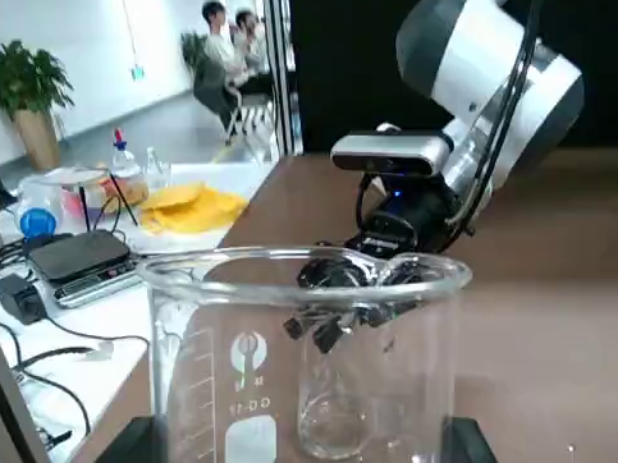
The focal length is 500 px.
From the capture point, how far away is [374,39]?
1.333m

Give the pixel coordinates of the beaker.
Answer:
(307,426)

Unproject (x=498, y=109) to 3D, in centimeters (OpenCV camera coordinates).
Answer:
(17.1, -11.0, 44.8)

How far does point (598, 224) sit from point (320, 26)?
86.0 centimetres

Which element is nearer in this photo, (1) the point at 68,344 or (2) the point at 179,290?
(2) the point at 179,290

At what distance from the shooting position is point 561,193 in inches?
40.51

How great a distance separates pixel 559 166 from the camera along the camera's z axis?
1194mm

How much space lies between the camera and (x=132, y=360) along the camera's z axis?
0.621 metres

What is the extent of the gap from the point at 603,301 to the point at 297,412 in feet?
2.153

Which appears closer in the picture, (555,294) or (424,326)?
(424,326)

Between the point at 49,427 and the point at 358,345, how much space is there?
0.517 metres

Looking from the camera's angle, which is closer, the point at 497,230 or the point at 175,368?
the point at 175,368

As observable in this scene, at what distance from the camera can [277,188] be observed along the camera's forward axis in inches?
47.54

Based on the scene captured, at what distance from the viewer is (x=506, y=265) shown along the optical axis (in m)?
0.762

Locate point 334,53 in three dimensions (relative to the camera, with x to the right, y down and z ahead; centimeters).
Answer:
(7.1, -47.8, 136.4)

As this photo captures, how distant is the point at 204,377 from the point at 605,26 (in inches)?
57.30

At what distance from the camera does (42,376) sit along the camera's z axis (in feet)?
1.984

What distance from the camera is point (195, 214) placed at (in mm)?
1053
